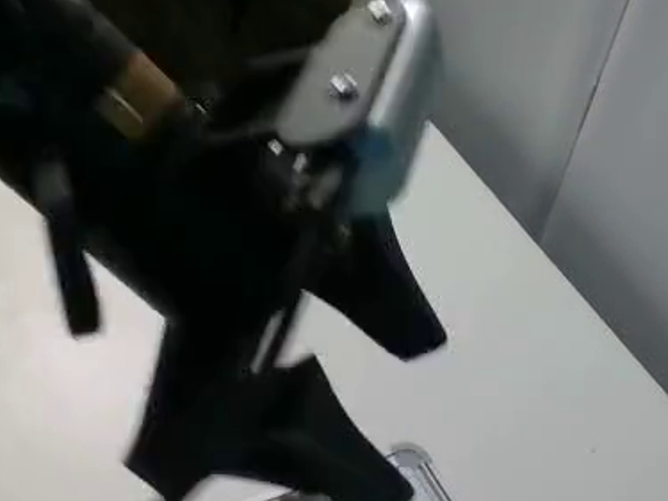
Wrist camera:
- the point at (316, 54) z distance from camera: 33 cm
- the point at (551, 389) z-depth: 86 cm
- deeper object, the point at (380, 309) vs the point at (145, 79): the point at (380, 309)
